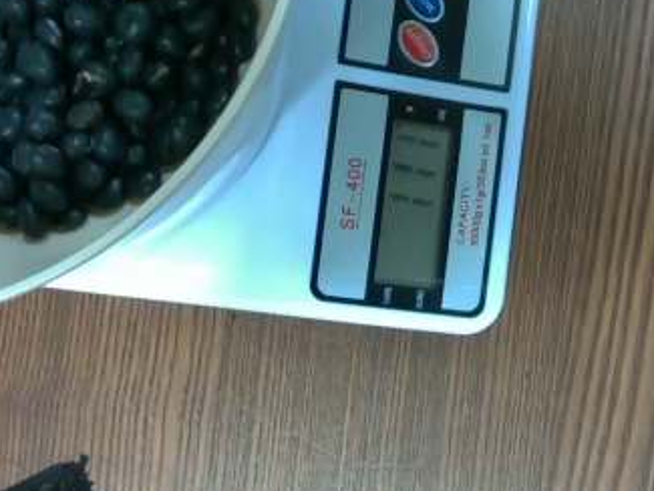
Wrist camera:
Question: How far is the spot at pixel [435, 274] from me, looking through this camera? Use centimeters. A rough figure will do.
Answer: The camera is 20 centimeters from the spot at pixel [435, 274].

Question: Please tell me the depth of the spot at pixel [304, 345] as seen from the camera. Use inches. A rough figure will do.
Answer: The camera is 9 inches from the spot at pixel [304, 345].

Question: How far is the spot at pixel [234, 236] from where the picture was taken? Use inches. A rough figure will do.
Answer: I'd say 8 inches.

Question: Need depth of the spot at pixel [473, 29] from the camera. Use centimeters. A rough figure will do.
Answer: About 21 centimeters.

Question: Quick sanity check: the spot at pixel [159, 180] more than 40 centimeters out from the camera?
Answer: no

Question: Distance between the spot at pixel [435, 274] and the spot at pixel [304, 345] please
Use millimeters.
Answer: About 52 millimeters, straight-line.

